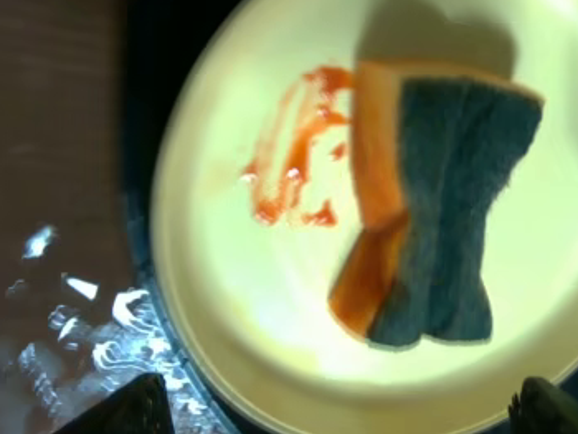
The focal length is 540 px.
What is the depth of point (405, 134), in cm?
15.0
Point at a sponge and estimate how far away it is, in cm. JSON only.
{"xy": [446, 121], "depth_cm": 15.0}
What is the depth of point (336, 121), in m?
0.174
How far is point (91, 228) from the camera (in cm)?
16.8
